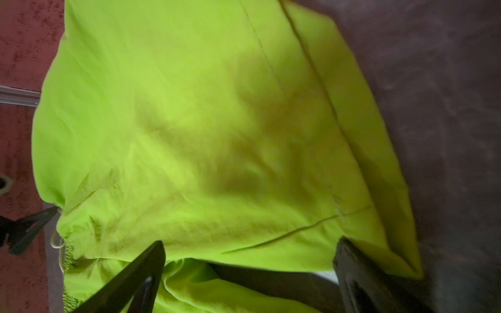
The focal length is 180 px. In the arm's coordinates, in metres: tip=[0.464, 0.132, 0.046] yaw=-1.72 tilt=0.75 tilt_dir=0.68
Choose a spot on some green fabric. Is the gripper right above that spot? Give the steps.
Green fabric: at (211, 141)
Going straight down, the gripper lands at: (265, 236)
Offset right in the image ≈ -0.044 m
Offset up in the image ≈ 0.058 m
Image right, in the arm's axes = (cos(yaw), sin(yaw)) = (cos(-1.72), sin(-1.72)) = (-0.149, -0.989)
Image up, in the arm's axes = (-sin(yaw), cos(yaw)) = (0.989, -0.149)
Move = offset right · image right + offset up · image up = -0.044 · (-0.149, -0.989) + 0.058 · (0.989, -0.149) = (0.064, 0.035) m
Target = tip + move = (0.464, 0.132) + (0.064, 0.035) = (0.528, 0.167) m
Length of the move = √(0.064² + 0.035²) = 0.073 m
Lined up (within 0.02 m)? 0.073 ≥ 0.02, so no
